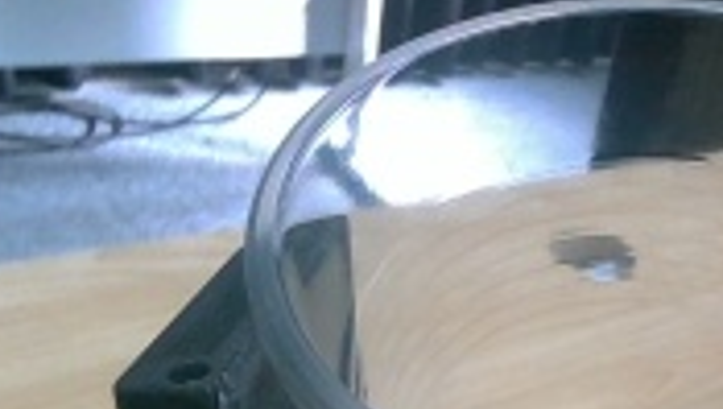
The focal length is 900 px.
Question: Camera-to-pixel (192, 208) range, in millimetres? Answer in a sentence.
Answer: It's 1755mm away.

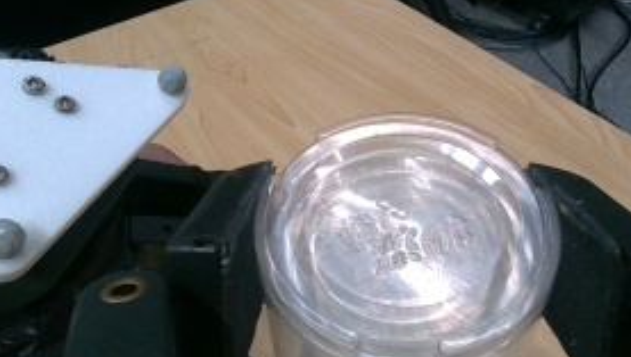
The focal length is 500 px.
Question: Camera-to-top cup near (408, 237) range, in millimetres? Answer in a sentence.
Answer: It's 80mm away.

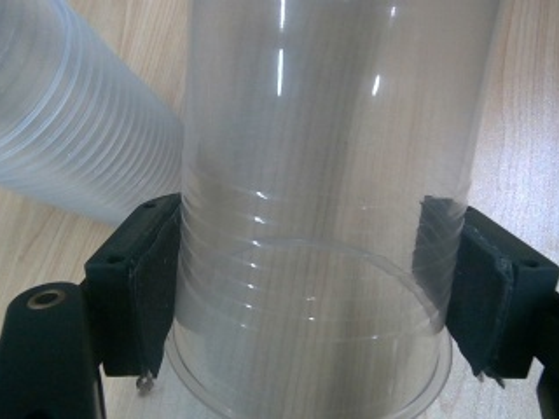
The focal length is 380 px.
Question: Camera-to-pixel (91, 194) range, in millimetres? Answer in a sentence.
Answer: It's 155mm away.

